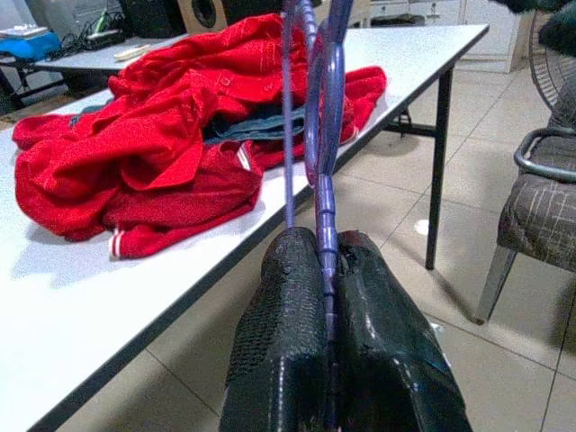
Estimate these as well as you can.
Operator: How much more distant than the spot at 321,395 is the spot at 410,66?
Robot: The spot at 410,66 is farther by 577 millimeters.
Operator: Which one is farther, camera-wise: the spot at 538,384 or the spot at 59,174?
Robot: The spot at 538,384 is deeper.
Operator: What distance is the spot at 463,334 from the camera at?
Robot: 1000 millimeters, roughly.
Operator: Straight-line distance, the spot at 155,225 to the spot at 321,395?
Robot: About 310 millimeters.
